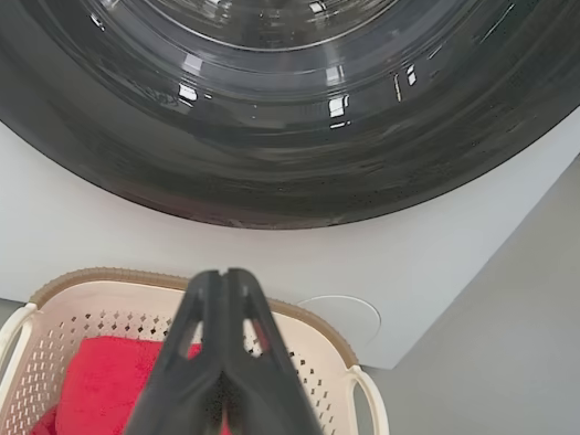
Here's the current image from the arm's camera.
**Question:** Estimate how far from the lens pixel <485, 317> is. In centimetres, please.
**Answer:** 87.7 centimetres

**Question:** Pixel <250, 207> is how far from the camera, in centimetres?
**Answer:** 43.5 centimetres

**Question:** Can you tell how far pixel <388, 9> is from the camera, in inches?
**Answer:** 16.2 inches

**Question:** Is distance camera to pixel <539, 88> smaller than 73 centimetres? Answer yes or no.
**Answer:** yes

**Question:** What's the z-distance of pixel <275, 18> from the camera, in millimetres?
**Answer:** 414 millimetres

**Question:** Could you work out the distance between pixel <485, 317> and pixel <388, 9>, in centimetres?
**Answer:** 61.1 centimetres

